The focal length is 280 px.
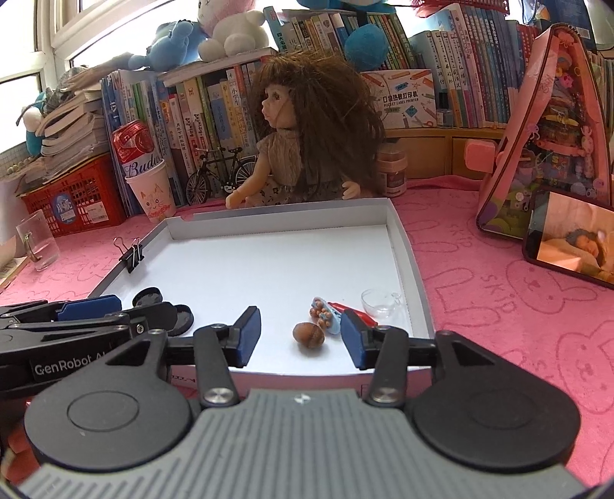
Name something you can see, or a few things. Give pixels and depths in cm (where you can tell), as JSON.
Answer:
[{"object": "walnut", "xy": [308, 335], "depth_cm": 19.4}, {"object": "clear cup", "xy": [377, 304]}, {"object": "small toy clip", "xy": [325, 315], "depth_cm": 20.6}]

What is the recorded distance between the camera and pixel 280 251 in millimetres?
316

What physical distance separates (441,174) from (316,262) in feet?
0.959

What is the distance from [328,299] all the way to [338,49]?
41.7 centimetres

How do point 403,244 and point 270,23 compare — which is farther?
point 270,23

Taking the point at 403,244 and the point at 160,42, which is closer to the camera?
the point at 403,244

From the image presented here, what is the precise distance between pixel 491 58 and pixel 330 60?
0.322 meters

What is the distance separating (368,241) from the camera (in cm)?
30.8

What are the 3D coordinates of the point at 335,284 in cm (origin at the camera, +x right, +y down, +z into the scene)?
(2.9, 3.6, 25.8)

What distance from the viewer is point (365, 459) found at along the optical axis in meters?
0.038

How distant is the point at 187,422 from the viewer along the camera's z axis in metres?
0.045

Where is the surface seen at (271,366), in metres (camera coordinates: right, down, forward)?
(-0.022, 0.086, 0.189)

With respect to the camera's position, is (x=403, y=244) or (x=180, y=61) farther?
(x=180, y=61)

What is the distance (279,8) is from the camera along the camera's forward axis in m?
0.374

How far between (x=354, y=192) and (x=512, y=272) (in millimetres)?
200

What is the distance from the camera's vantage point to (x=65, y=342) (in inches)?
3.05

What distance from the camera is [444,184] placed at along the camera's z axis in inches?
16.39

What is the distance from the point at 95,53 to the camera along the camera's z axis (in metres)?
0.538
